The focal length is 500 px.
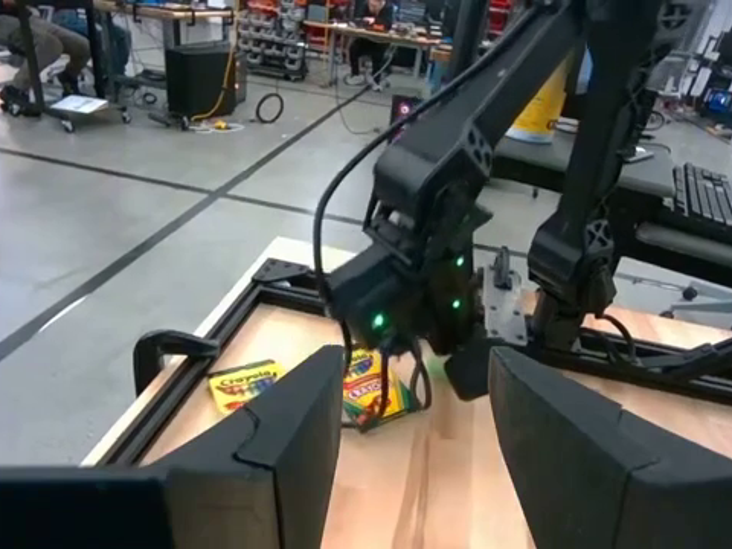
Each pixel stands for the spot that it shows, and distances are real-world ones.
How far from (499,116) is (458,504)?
0.309 m

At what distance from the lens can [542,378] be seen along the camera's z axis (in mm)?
86

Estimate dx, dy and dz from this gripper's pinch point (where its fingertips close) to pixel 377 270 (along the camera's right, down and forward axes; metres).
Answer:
(-0.002, -0.023, 0.274)

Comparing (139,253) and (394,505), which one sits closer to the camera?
(394,505)

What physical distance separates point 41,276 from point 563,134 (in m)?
2.081

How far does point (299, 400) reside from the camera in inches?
3.05

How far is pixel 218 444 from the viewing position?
0.064 meters

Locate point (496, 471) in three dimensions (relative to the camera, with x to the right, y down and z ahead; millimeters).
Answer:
(117, 177, 437)

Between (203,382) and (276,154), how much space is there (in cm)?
348.6

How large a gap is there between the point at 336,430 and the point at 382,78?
244.50 inches

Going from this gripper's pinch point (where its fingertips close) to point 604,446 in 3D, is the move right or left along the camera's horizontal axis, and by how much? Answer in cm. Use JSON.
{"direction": "right", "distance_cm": 1.9}

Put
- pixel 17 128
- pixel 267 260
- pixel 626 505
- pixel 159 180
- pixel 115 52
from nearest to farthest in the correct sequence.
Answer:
pixel 626 505, pixel 267 260, pixel 159 180, pixel 17 128, pixel 115 52

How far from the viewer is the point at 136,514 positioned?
3.6 centimetres

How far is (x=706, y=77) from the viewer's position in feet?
15.339

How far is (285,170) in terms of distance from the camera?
3.497 meters

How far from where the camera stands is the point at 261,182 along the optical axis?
3244mm

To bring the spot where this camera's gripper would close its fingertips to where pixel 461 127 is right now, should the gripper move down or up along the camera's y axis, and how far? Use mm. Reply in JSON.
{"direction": "up", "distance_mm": 125}

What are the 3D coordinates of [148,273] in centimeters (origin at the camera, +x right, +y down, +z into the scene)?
(-96.0, -0.3, 219.1)

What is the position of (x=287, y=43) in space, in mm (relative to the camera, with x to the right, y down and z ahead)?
(-921, -2715, 5819)

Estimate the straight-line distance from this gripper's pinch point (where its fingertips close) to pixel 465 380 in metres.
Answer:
0.354

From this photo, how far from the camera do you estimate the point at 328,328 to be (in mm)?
591

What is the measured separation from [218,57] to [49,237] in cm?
243.1

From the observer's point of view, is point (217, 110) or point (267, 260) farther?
point (217, 110)

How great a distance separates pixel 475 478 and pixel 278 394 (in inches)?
15.72

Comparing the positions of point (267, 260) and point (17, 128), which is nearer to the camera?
point (267, 260)

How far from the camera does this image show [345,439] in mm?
449

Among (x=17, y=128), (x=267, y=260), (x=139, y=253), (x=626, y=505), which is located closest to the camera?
(x=626, y=505)
